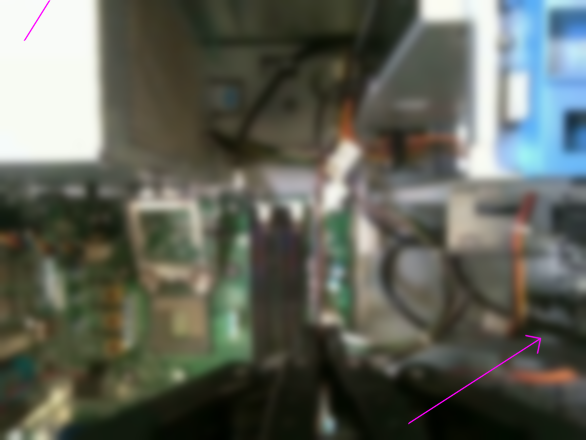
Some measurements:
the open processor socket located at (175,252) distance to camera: 9.9 in
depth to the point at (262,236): 9.6 in
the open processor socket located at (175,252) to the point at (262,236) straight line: 2.5 in
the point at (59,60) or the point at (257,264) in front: The point at (59,60)
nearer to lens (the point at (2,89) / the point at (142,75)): The point at (2,89)
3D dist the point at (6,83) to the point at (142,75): 1.7 in
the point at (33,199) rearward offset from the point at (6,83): 5.9 in
